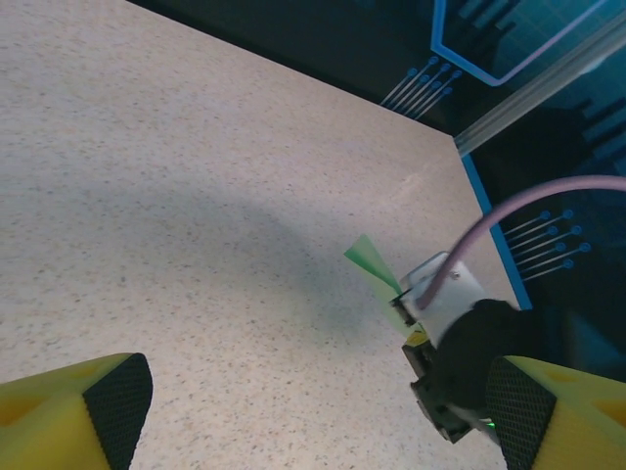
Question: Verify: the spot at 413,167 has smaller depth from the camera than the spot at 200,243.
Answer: no

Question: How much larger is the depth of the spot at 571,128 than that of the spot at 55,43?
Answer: approximately 34.9 centimeters

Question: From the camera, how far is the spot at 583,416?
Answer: approximately 6.2 centimeters

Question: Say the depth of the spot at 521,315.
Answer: approximately 17.7 centimeters

